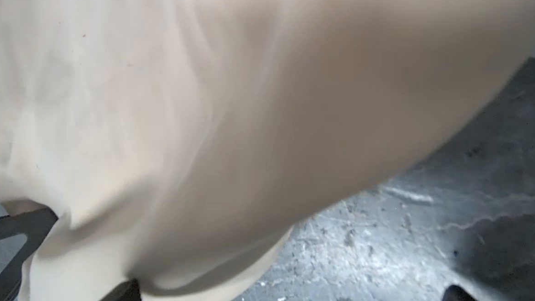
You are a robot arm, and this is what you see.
In order to align with the beige cloth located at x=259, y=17, should the arm translate left or right?
A) right
B) left
B
How far does the hand have to reach forward to get level with the beige cloth?
A) 0.06 m
B) 0.03 m
A
I'm the arm. In my wrist camera, how far is the beige cloth above or below where I'm pointing?
A) 0.07 m down
B) 0.07 m up
B
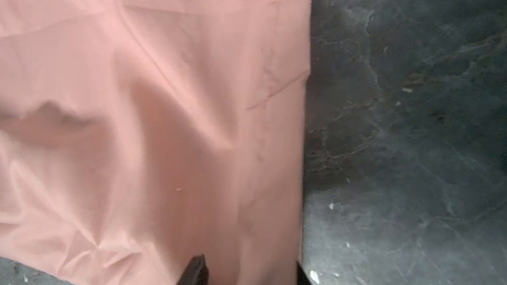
In order to align with the orange cloth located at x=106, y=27, should the arm translate left or right?
A) right
B) left
B
How far does the hand have to reach forward to get level with the orange cloth?
A) 0.15 m
B) 0.11 m
B
I'm the arm. In my wrist camera, how far is the orange cloth above or below where I'm pointing?
A) 0.07 m up
B) 0.07 m down
A
